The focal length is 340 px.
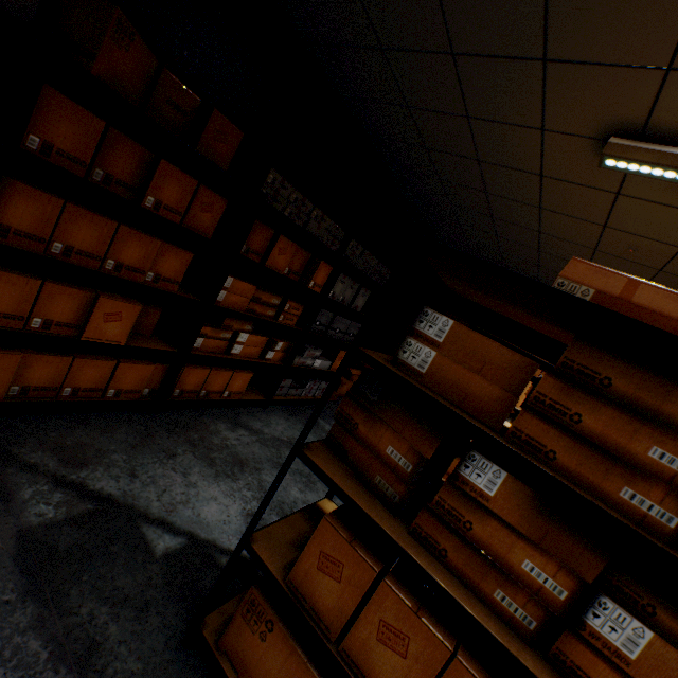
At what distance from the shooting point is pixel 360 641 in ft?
3.37

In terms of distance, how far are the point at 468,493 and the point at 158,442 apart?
2.11m

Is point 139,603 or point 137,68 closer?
point 139,603

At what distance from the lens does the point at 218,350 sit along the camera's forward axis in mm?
2869

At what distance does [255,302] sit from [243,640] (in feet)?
7.29

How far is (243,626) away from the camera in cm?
125

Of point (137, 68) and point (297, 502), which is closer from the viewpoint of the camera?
point (137, 68)

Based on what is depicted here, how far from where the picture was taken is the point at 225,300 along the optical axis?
2631 mm

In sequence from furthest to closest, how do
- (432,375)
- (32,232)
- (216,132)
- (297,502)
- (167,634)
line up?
(297,502) → (216,132) → (32,232) → (167,634) → (432,375)

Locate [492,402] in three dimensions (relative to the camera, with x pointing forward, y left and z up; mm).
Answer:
(1019, -460, -189)

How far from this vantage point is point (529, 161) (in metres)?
2.42

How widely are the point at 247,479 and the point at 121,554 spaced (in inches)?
38.2

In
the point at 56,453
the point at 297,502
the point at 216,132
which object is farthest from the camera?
the point at 297,502

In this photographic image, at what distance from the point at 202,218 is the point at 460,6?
176 centimetres

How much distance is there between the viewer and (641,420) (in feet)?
2.64

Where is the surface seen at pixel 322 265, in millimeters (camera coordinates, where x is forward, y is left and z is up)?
(3168, 153, 688)

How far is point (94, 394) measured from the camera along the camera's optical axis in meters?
2.20

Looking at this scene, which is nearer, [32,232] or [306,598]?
[306,598]

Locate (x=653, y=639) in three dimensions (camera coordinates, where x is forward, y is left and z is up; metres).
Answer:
(0.77, -0.72, -0.68)

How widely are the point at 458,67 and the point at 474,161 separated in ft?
3.08

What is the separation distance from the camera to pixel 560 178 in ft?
7.93

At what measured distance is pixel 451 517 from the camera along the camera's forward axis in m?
1.01

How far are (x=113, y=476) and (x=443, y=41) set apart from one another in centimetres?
300
